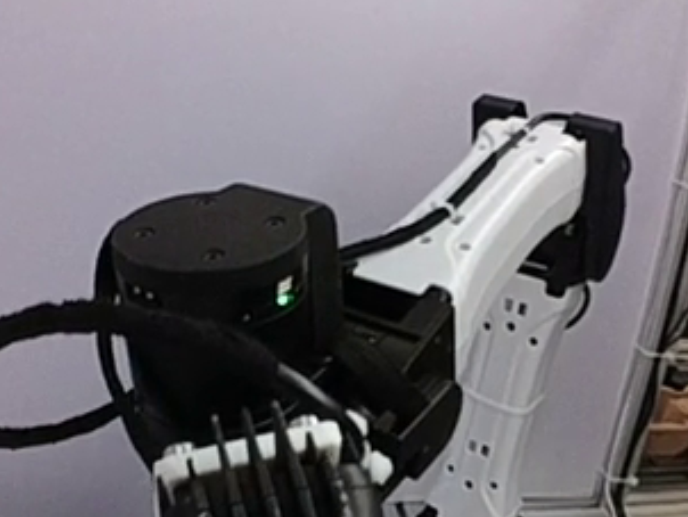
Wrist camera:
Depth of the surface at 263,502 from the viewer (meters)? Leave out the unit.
0.114
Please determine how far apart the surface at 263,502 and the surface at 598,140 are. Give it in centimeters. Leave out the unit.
37.1
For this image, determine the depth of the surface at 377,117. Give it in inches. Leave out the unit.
27.0
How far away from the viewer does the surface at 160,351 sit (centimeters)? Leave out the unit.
20.0
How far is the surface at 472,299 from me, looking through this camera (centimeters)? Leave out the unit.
34.3
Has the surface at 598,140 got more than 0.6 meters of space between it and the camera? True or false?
false
